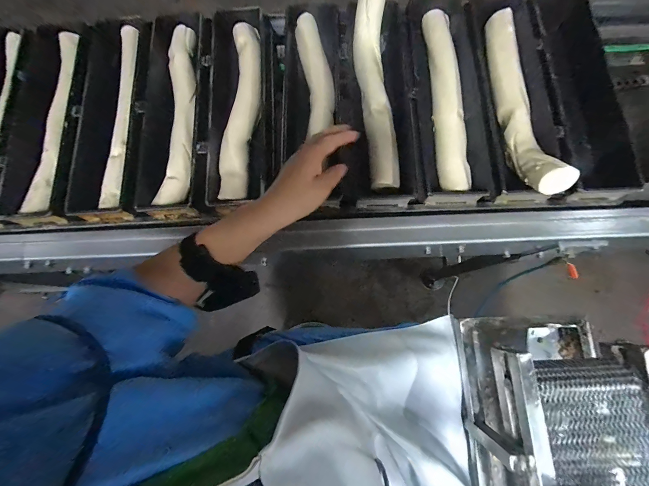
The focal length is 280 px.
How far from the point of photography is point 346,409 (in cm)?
41.1

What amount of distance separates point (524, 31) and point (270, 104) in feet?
1.541

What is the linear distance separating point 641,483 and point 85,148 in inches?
39.64

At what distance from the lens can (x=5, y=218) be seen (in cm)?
43.6

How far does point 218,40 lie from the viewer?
50.2cm

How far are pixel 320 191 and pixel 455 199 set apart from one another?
0.779ft

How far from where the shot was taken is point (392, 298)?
118.7 cm

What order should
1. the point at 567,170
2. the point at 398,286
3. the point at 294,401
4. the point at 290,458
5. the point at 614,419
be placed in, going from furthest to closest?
the point at 398,286, the point at 614,419, the point at 567,170, the point at 294,401, the point at 290,458

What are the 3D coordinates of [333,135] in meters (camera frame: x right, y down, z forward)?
(0.012, -0.137, 0.353)

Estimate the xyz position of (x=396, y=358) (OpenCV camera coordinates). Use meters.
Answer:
(0.145, 0.234, 0.561)

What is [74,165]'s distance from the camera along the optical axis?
0.454 meters

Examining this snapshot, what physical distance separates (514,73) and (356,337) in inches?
21.91

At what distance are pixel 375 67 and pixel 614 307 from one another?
1.122 meters

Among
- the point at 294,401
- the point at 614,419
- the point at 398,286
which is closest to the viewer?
the point at 294,401

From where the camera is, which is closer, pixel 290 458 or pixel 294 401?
pixel 290 458

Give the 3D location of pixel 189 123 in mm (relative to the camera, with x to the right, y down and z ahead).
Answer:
(-234, -208, 481)

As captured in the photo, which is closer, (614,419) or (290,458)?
(290,458)

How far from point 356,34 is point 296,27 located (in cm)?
11.8

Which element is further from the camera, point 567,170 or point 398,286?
point 398,286

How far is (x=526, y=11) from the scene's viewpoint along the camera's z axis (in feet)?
1.634

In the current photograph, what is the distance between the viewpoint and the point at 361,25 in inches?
18.99

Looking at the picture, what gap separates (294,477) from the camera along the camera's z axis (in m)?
0.213

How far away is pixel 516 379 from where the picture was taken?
0.456 metres
